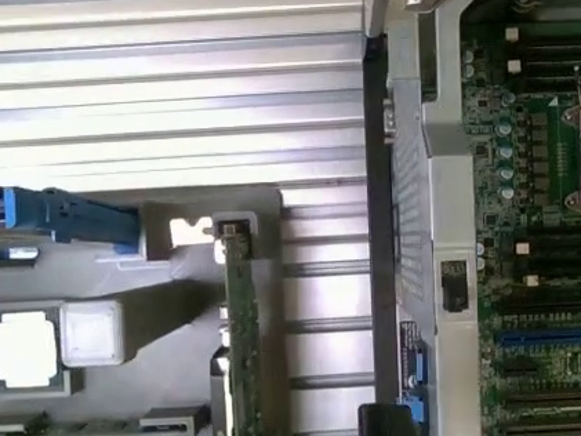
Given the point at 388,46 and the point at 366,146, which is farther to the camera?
the point at 366,146

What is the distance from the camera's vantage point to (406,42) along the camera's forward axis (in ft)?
0.729

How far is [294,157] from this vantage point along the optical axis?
383mm

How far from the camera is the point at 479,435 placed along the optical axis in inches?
7.71

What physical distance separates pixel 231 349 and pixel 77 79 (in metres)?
0.230

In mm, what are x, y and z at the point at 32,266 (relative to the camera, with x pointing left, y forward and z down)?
(176, 388, 34)

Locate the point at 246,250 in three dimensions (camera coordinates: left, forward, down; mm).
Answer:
(26, 328, 20)

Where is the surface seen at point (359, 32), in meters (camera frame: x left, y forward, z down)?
(-0.048, 0.380, -0.128)

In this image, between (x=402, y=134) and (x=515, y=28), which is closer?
(x=402, y=134)

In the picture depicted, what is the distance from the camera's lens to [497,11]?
331 millimetres

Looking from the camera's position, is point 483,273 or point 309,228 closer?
point 483,273

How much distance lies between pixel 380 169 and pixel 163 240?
0.494 feet

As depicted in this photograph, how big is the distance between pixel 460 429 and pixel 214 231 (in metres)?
0.195

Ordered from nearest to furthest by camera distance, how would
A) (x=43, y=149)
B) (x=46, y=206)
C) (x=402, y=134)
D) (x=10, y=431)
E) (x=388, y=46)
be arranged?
(x=46, y=206) → (x=402, y=134) → (x=388, y=46) → (x=10, y=431) → (x=43, y=149)

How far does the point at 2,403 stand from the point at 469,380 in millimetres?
330

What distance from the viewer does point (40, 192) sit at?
23.6 cm

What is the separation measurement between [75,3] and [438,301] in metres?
0.340

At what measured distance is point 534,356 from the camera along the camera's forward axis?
1.110 feet

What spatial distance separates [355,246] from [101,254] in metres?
0.174

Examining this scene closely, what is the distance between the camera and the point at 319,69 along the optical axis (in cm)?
38.3

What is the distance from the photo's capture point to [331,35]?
0.382m

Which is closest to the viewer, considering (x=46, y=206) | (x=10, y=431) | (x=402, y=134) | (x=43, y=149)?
(x=46, y=206)

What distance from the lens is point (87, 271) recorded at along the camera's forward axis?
38.6 cm
